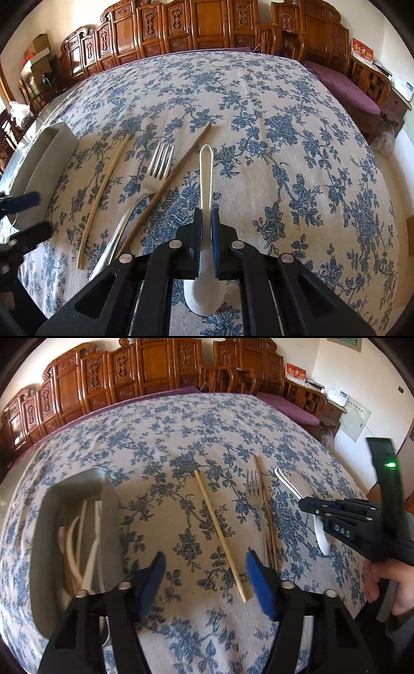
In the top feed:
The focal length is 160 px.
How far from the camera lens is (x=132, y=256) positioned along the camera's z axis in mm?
67

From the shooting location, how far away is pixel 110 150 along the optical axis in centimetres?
20.3

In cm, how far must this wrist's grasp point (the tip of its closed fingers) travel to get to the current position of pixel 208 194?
2.0

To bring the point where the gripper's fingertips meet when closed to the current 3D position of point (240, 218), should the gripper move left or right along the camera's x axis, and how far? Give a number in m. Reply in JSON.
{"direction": "right", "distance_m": 0.030}

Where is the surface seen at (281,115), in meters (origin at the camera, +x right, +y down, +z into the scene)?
(0.118, -0.091, 0.216)

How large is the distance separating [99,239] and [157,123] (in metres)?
0.18

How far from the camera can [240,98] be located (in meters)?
0.25

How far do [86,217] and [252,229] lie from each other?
0.608 feet

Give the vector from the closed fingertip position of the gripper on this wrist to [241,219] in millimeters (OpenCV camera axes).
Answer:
(31, 4, 8)

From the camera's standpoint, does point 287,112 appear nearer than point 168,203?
No

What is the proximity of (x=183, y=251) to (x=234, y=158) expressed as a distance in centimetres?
12.2

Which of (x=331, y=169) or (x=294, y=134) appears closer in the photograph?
(x=331, y=169)

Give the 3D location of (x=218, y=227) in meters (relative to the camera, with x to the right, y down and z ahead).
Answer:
(0.007, 0.034, 0.097)

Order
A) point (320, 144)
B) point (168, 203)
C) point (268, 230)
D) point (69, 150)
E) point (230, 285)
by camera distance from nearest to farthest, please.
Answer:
point (230, 285), point (268, 230), point (168, 203), point (320, 144), point (69, 150)

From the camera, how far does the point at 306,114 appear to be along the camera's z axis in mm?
218

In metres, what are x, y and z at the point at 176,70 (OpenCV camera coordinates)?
(-0.080, -0.278, 0.356)

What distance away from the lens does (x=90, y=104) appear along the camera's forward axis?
31.7cm

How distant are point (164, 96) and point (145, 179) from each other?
0.621 ft

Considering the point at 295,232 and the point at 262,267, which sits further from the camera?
the point at 295,232

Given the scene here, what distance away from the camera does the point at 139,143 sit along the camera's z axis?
201 mm

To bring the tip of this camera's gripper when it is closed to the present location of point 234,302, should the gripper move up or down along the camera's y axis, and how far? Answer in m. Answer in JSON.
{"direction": "down", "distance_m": 0.067}

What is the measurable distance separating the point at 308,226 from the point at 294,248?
1.09 inches

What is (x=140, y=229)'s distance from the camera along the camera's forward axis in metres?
0.14

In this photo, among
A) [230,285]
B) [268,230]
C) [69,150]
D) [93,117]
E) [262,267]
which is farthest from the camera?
[93,117]

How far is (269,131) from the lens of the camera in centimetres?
19.6

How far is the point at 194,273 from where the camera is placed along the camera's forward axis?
0.07 metres

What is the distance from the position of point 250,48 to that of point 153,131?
3.671 ft
